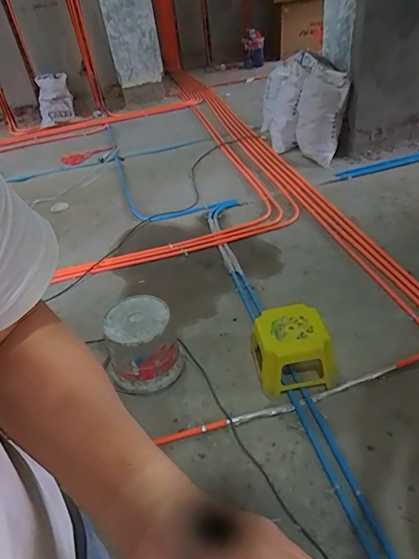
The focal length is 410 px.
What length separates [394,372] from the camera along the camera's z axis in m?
1.450

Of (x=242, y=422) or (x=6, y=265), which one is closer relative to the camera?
(x=6, y=265)

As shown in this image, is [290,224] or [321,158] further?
[321,158]

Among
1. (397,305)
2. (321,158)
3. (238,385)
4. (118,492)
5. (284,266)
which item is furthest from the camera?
(321,158)

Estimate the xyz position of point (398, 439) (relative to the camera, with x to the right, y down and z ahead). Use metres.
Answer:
(0.593, 0.500, 1.280)

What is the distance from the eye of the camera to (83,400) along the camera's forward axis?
29.0 cm

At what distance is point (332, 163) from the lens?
8.574 ft

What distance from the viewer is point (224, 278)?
1.999 m

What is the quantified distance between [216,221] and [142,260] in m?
0.487

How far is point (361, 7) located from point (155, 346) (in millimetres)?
1983

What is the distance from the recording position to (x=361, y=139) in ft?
8.352

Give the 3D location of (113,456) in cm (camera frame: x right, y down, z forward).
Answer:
(-6.3, 11.6, 26.9)

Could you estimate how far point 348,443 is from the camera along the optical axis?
51.07 inches

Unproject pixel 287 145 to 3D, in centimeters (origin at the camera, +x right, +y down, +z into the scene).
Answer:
(52.5, -90.1, 274.0)

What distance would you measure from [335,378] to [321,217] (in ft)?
3.531

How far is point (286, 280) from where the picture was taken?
1.970m

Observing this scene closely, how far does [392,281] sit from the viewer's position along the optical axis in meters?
1.790

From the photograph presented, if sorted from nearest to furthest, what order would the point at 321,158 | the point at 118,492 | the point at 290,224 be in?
1. the point at 118,492
2. the point at 290,224
3. the point at 321,158

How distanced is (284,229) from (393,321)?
0.811 meters

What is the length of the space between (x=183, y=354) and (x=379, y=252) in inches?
40.76

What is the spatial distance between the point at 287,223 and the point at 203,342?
889mm

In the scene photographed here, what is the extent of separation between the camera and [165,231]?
2385 millimetres

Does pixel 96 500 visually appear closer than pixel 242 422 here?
Yes
